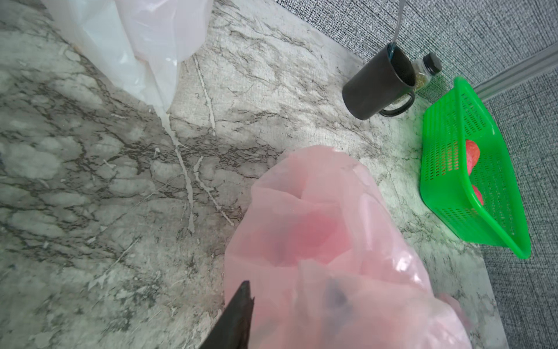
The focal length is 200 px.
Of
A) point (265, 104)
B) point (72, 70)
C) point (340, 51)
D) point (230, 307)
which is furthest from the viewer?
point (340, 51)

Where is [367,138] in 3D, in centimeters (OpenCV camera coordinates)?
(15.9, -7.1, 37.6)

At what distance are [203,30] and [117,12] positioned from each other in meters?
0.061

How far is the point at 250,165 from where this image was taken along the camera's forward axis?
237 millimetres

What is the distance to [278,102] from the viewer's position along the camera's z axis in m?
0.286

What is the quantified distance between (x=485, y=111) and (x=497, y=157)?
0.122 m

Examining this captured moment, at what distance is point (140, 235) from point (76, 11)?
15.0cm

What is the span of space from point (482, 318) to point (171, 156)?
0.651 meters

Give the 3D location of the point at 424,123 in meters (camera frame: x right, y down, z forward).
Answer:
(0.369, -0.136, 0.517)

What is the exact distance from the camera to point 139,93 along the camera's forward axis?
158 mm

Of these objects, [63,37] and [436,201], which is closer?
[63,37]

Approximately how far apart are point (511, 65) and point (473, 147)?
0.960 feet

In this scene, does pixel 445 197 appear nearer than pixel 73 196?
No

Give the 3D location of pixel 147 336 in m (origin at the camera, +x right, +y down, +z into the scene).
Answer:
(-0.109, 0.117, 0.154)

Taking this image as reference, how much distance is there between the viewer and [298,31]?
0.354m

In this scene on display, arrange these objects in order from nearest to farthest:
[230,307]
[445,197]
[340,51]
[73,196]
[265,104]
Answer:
[230,307] < [73,196] < [265,104] < [445,197] < [340,51]

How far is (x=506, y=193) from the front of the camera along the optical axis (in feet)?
1.534

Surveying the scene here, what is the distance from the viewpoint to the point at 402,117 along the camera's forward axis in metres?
0.473

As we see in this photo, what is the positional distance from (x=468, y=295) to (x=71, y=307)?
62.1 centimetres

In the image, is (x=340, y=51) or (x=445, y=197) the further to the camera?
(x=340, y=51)

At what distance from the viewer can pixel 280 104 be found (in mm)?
288

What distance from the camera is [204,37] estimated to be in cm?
18.1

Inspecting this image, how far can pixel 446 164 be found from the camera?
378mm
